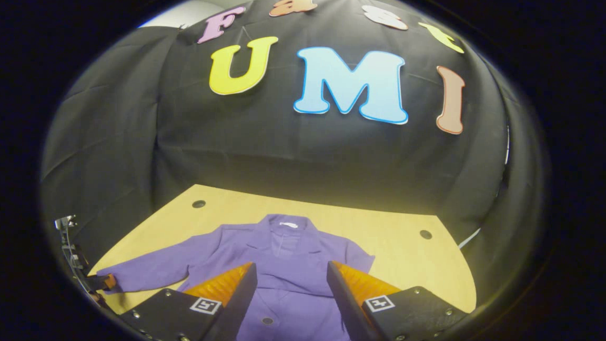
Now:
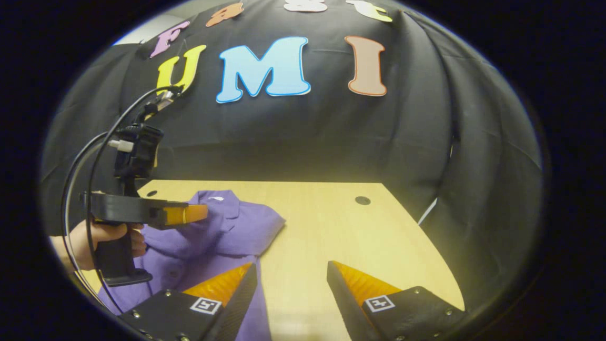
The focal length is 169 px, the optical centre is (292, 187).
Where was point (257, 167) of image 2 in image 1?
[330, 191]
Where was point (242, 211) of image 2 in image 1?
[324, 245]
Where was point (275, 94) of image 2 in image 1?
[370, 117]
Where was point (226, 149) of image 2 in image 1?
[299, 167]
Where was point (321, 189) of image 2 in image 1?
[391, 220]
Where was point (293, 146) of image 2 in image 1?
[374, 175]
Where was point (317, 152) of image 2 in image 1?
[394, 183]
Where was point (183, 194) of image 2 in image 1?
[241, 211]
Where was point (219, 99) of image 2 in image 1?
[297, 107]
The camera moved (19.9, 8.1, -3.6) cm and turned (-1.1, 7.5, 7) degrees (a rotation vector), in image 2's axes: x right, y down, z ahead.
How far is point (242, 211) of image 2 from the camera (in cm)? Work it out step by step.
Same point in image 1: (324, 245)
Lens distortion: too large to triangulate
Estimated depth ≈ 48.1 cm
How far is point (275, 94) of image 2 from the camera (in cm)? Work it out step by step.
Same point in image 1: (370, 117)
Lens distortion: too large to triangulate
Estimated depth ≈ 49.0 cm
